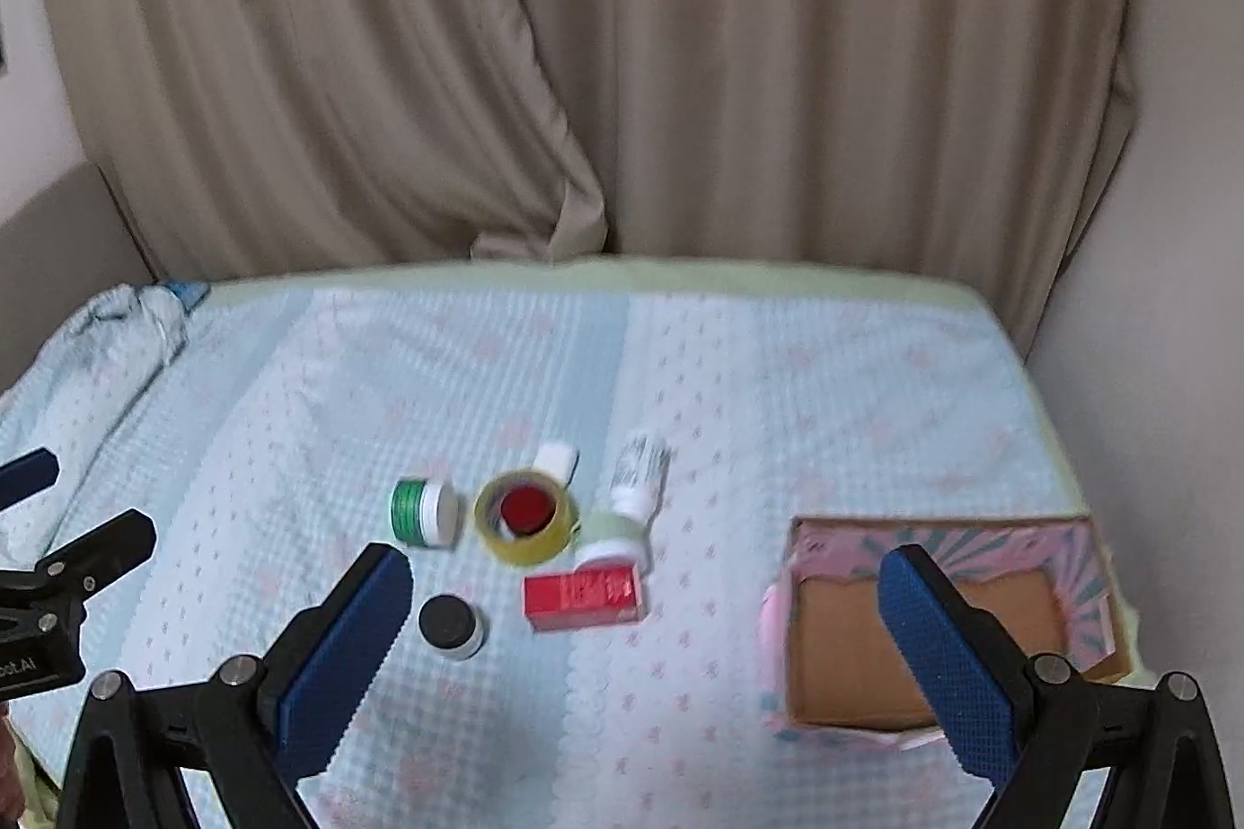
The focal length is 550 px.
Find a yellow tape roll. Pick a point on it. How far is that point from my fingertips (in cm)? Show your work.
Where the fingertips would meet: at (647, 544), depth ≈ 12.9 cm
Yellow tape roll: at (518, 551), depth ≈ 51.7 cm
Ahead = object depth - fingertip depth = 51.7 - 12.9 = 38.8 cm
Right of the fingertips ≈ -12.2 cm
Down from the fingertips ≈ 11.9 cm
Distance = sqrt(ahead^2 + right^2 + down^2) = sqrt(38.8^2 + (-12.2)^2 + 11.9^2) = 42.4 cm
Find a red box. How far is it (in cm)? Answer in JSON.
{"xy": [598, 595], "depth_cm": 46.7}
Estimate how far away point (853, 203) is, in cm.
85.8
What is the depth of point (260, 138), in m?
0.787
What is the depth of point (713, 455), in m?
0.607
